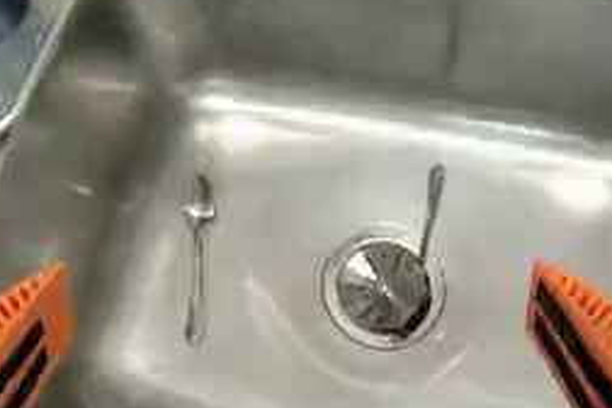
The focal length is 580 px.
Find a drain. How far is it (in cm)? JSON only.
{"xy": [382, 292], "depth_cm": 55.0}
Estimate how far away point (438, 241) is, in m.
0.563
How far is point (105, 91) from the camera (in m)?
0.491
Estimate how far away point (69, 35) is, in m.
0.428
